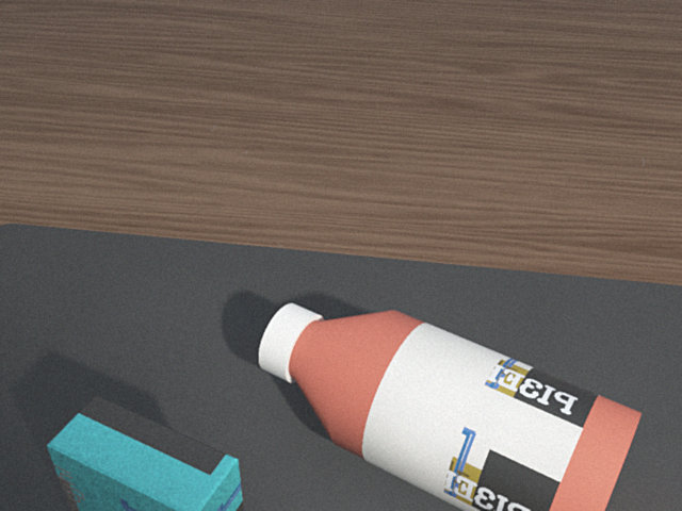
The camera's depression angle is 40°.
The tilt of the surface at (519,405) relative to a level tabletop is 12°.
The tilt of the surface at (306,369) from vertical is 24°.
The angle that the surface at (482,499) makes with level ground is 86°.
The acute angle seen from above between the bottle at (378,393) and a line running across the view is 31°.
